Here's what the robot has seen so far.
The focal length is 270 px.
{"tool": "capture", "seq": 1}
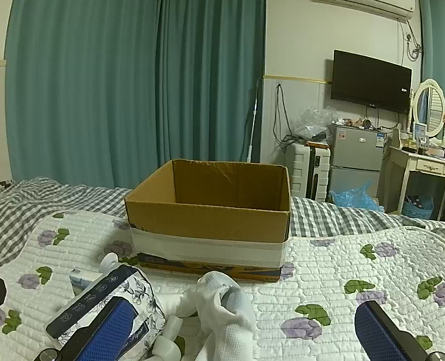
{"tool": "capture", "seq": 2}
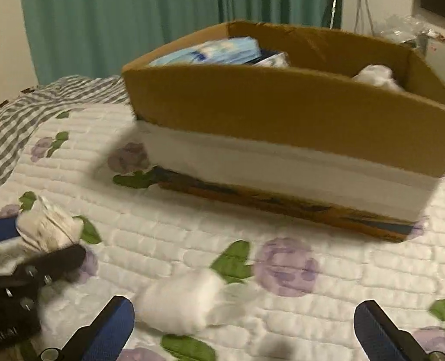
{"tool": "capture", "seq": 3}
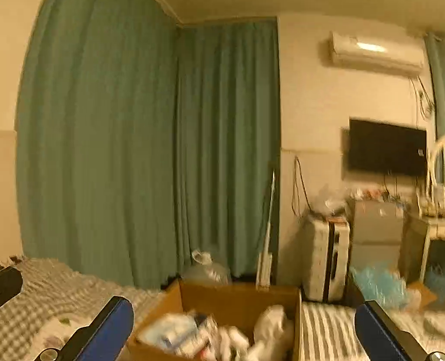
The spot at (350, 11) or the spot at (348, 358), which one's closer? Checking the spot at (348, 358) against the spot at (350, 11), the one with less depth is the spot at (348, 358).
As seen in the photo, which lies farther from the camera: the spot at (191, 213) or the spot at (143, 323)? In this photo, of the spot at (191, 213) and the spot at (143, 323), the more distant one is the spot at (191, 213).
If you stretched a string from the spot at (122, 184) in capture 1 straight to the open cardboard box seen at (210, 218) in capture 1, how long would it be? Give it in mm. Taking depth into account, the spot at (122, 184) in capture 1 and the open cardboard box seen at (210, 218) in capture 1 are 1591 mm apart.
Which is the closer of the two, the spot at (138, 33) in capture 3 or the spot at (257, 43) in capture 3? Of the spot at (138, 33) in capture 3 and the spot at (257, 43) in capture 3, the camera is closer to the spot at (138, 33) in capture 3.
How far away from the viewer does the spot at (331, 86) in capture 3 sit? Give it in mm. Seen from the camera, the spot at (331, 86) in capture 3 lies at a depth of 1987 mm.
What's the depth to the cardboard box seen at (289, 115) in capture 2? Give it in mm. The depth at the cardboard box seen at (289, 115) in capture 2 is 134 mm.
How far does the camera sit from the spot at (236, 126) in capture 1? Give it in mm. Looking through the camera, the spot at (236, 126) in capture 1 is about 2242 mm away.
